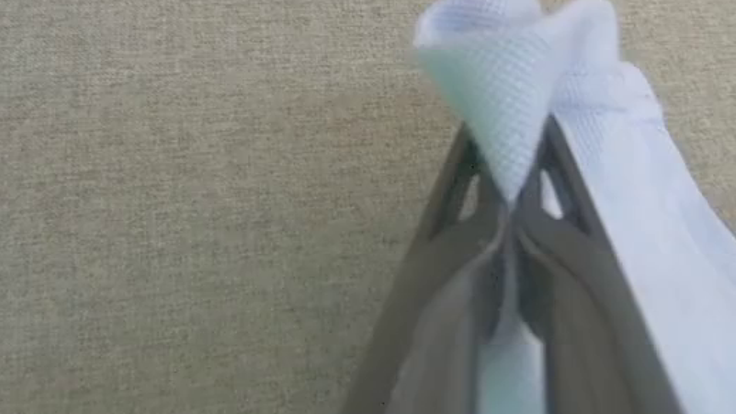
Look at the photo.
<question>How far away does the surface at <255, 68> sit from the point where this was shot? Spell it out.</question>
<answer>Eight inches</answer>
<question>How far back from the lens is the surface at <275, 182>? Spell it out.</question>
<answer>Eight inches</answer>
<question>How far away from the viewer does the surface at <387, 158> sit? Spell it out.</question>
<answer>Eight inches</answer>
<question>i need the depth for the surface at <4, 245>
Spell it out.</question>
<answer>Eight inches</answer>
<question>More than 10 inches between the camera and the surface at <353, 31>? (yes/no)</question>
<answer>No</answer>
<question>I'd like the distance from the camera to the surface at <209, 230>. Spell it out.</question>
<answer>Eight inches</answer>
<question>From the camera, how far is the surface at <328, 73>? Spell it out.</question>
<answer>Eight inches</answer>
